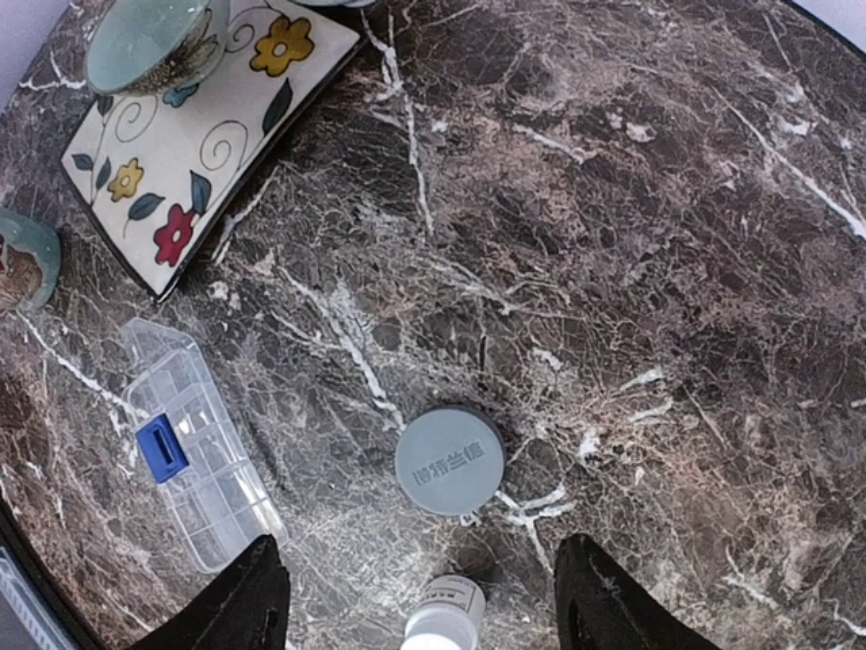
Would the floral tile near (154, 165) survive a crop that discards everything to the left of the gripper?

no

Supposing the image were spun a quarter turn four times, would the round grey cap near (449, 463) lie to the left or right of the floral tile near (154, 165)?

right

